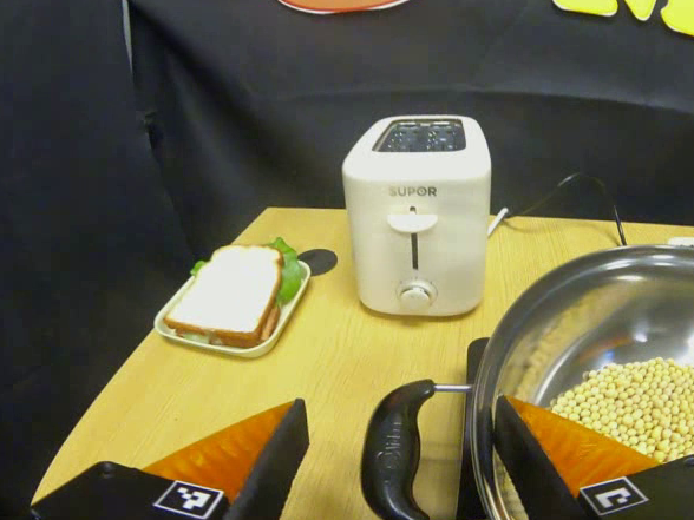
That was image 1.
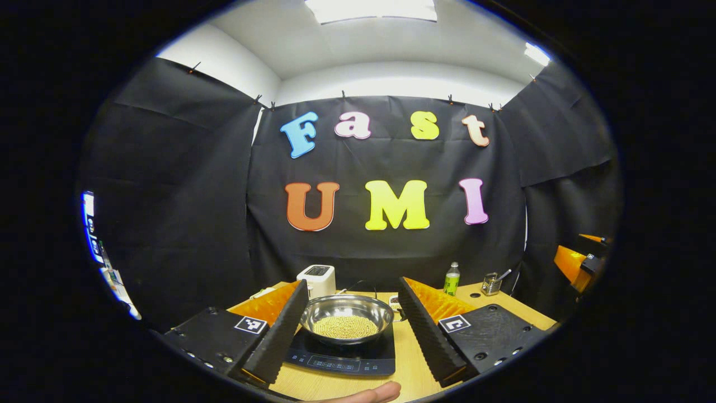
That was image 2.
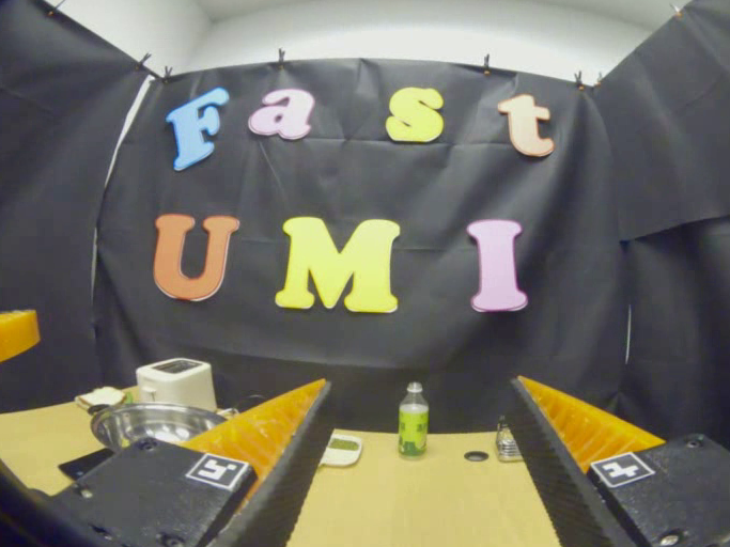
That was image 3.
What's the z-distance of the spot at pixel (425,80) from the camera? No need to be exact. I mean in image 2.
From where the picture was taken, the spot at pixel (425,80) is about 44 inches away.

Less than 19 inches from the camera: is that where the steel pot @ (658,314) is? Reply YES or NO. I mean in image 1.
YES.

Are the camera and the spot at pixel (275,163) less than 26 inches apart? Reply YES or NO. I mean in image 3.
NO.

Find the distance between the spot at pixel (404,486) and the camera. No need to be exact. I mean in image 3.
The spot at pixel (404,486) appears at a camera distance of 21 inches.

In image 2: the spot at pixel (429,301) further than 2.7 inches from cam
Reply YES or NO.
YES.

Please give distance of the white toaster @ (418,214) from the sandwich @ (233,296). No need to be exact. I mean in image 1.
A straight line from the white toaster @ (418,214) to the sandwich @ (233,296) would be 8 inches long.

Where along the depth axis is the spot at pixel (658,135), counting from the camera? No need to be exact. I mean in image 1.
By my estimate, the spot at pixel (658,135) is 16 inches from the camera.

